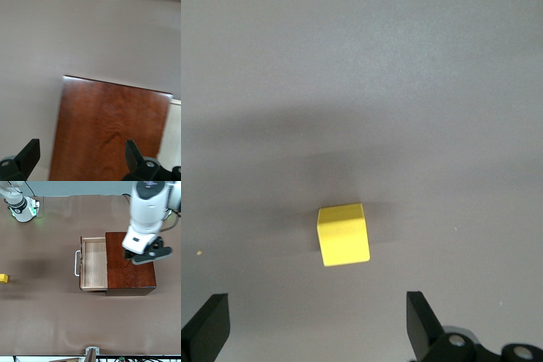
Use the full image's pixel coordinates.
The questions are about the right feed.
Query: Could you tell me the width of the yellow block seen at (x=343, y=233)?
Result: about 5.2cm
Query: depth of the yellow block seen at (x=343, y=233)
Result: about 31.1cm
